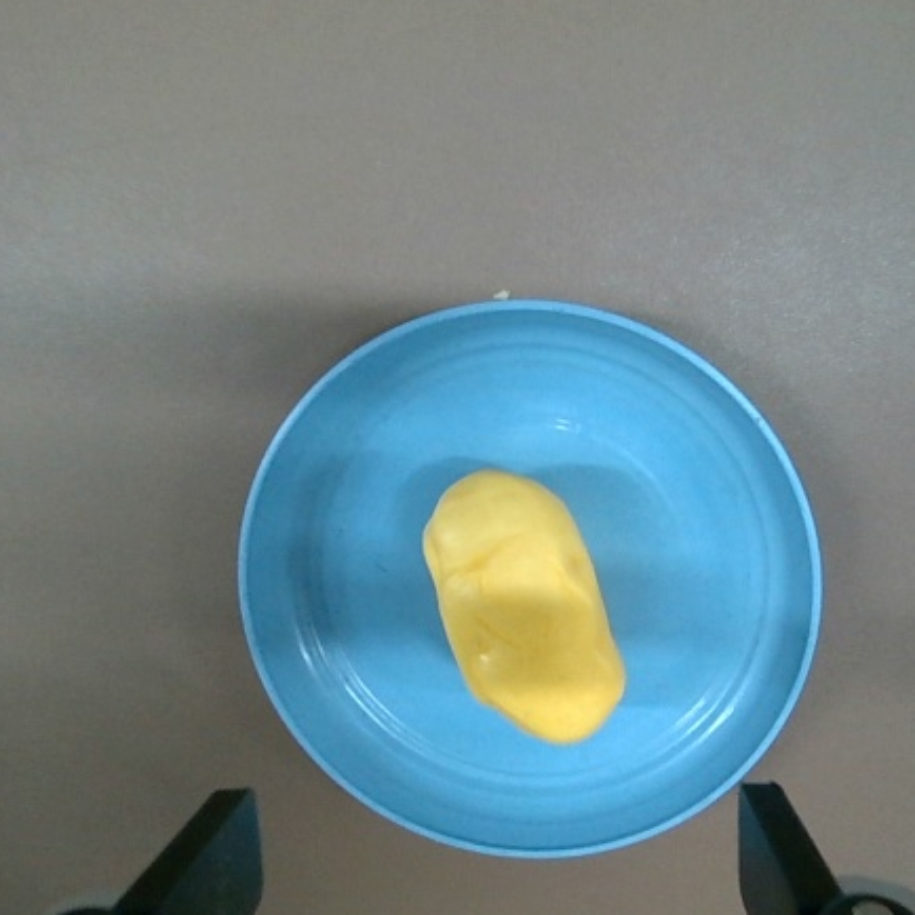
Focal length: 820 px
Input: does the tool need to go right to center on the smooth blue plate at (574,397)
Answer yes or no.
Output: Yes.
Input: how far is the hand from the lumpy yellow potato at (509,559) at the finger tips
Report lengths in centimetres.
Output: 9.0 centimeters.
